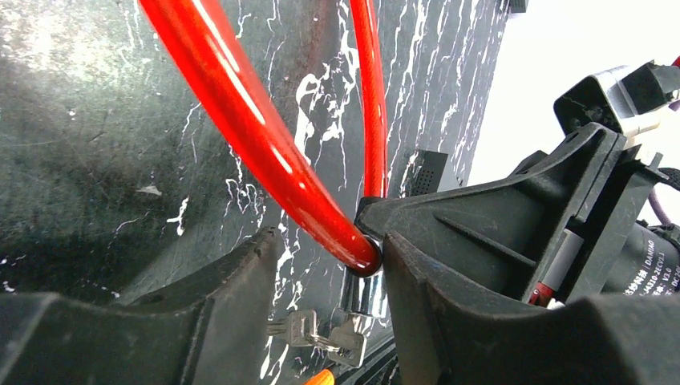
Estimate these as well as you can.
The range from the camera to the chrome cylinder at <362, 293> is 157 mm.
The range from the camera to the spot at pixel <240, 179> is 166 mm.
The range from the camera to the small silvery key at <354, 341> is 160 mm.
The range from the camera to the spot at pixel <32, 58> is 93 mm.
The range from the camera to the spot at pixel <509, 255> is 153 mm.
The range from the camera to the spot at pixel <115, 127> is 114 mm.
